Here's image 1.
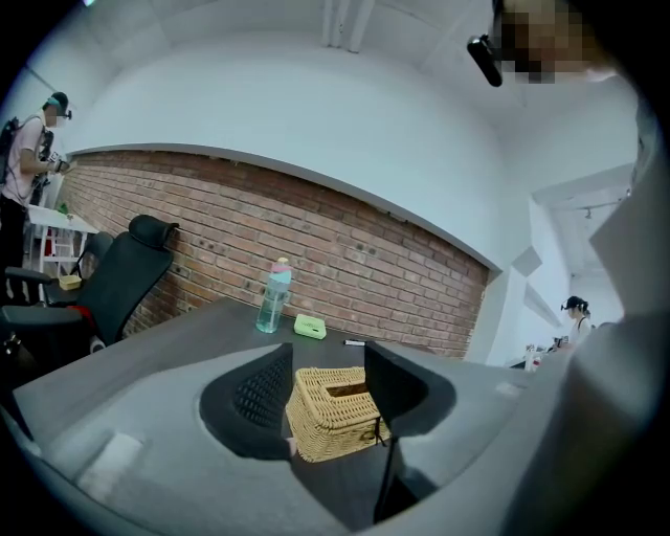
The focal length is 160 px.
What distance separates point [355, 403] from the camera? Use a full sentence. From where the picture was taken, point [355, 403] is about 0.196 m away.
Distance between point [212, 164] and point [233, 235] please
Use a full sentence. The estimated distance from point [233, 235] to point [212, 164] is 0.462 m.
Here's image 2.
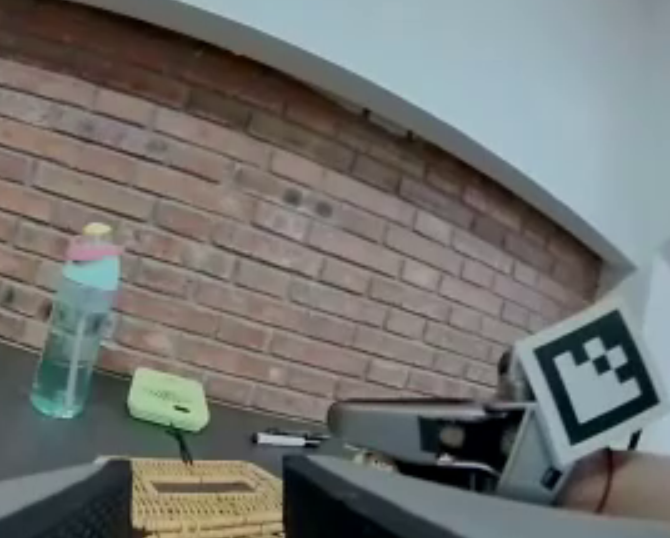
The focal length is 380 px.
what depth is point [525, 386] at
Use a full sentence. The z-distance from the camera to point [525, 386] is 0.199 m.
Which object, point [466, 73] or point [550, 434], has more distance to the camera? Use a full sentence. Comparing how far point [466, 73] and point [550, 434] are from the camera, the farther is point [466, 73].
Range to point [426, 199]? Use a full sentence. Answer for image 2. The estimated depth of point [426, 199] from the camera is 0.916 m.
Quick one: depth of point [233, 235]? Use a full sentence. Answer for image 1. The camera depth at point [233, 235] is 0.704 m.
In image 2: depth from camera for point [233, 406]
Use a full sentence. The camera sees point [233, 406] at a depth of 0.723 m.
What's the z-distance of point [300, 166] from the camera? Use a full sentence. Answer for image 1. The distance between the lens and point [300, 166] is 0.620 m.
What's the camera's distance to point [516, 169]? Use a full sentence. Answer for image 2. The distance between the lens and point [516, 169] is 0.864 m.
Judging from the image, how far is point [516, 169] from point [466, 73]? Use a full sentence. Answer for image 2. The Euclidean distance from point [516, 169] to point [466, 73] measures 0.237 m.
